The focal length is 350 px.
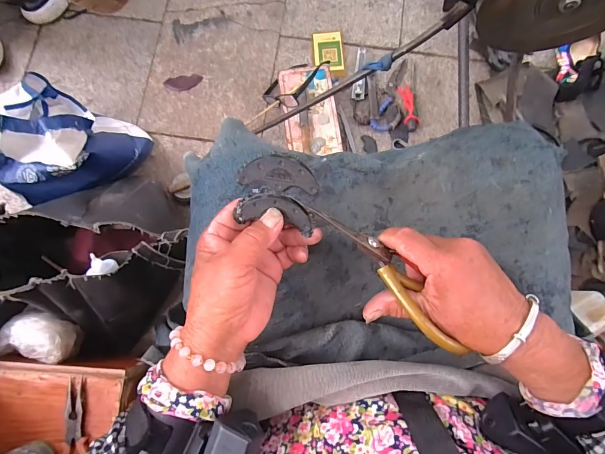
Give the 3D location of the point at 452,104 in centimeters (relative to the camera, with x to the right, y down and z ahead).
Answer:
(33.3, -27.2, 78.1)

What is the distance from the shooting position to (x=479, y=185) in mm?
336

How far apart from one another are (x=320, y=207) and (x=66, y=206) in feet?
1.374

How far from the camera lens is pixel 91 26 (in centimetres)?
81.3

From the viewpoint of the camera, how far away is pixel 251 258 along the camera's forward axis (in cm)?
25.4

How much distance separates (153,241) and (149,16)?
1.977 feet

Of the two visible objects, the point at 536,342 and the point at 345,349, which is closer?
the point at 536,342

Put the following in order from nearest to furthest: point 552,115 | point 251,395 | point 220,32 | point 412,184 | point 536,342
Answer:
point 536,342 → point 251,395 → point 412,184 → point 552,115 → point 220,32

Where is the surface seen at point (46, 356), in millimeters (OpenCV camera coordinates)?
(-390, 197, 537)

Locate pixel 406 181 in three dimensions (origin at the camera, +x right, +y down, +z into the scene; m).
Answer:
(0.103, -0.045, 0.348)

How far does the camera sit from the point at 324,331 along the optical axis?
12.58 inches

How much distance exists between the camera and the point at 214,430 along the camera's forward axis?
0.793ft

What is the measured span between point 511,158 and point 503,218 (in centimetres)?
5.7

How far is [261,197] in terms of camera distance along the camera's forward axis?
0.897 feet

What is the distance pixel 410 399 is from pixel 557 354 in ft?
0.361

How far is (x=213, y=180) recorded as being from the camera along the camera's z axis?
13.54 inches

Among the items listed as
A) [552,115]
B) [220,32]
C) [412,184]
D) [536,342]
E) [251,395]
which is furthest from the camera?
[220,32]

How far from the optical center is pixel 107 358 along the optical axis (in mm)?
650

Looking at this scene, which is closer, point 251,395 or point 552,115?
point 251,395

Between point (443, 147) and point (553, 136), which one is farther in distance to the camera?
point (553, 136)

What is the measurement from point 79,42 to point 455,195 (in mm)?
896

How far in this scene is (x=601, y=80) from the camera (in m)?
0.726

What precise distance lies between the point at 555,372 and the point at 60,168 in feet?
2.172
